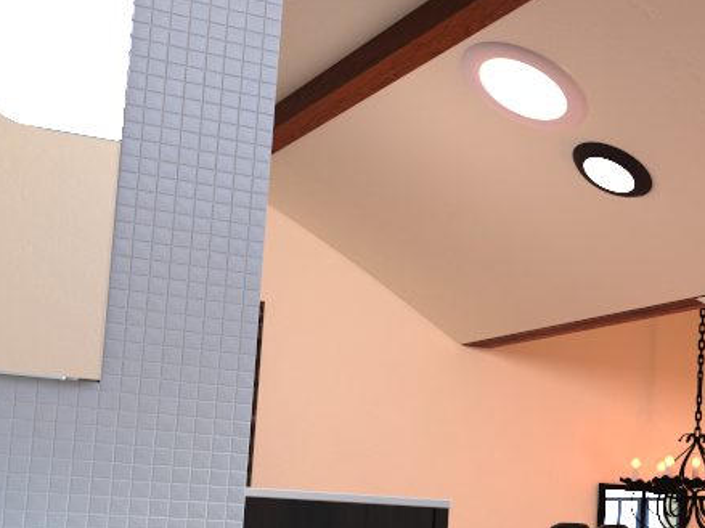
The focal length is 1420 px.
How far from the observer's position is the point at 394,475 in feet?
17.7

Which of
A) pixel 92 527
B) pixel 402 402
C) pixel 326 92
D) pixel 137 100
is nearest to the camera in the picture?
pixel 92 527

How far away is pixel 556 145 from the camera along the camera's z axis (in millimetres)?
3947

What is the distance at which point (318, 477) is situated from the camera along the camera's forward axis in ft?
17.3

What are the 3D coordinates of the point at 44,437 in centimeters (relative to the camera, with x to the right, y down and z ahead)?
(-31, 18, 146)

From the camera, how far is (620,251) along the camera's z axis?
426 cm

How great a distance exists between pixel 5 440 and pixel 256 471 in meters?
3.78

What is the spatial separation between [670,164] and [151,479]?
2.51 m

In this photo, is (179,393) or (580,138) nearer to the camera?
(179,393)

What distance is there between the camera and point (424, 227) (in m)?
4.86

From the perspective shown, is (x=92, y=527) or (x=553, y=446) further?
(x=553, y=446)

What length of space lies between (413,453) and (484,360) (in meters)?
0.49

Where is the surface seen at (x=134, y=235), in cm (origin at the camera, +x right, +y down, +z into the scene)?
(-23, -3, 153)

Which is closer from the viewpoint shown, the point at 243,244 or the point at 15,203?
the point at 15,203

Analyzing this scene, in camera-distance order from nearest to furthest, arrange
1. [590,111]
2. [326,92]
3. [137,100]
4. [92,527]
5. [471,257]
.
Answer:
1. [92,527]
2. [137,100]
3. [590,111]
4. [326,92]
5. [471,257]

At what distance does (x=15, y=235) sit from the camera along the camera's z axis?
1.47m

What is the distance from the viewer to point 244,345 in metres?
1.56

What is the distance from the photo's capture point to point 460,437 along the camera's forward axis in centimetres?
553

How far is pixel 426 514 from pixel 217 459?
0.45 metres

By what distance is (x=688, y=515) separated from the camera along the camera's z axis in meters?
5.53

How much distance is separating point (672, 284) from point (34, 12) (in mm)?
3027

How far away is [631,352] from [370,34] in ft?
8.16

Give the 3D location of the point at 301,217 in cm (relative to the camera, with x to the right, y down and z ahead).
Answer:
(-18, -17, 534)
